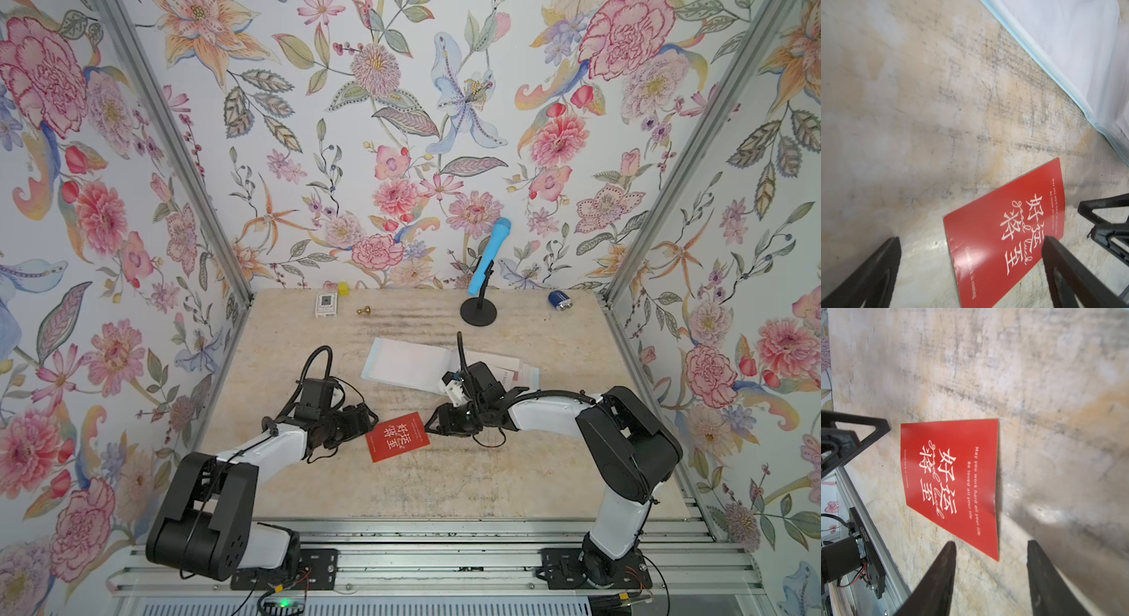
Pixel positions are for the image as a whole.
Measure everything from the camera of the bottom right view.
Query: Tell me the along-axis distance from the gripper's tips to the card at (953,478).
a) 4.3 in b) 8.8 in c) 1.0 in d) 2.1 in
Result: d)
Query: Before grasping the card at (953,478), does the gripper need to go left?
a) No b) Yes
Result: b)
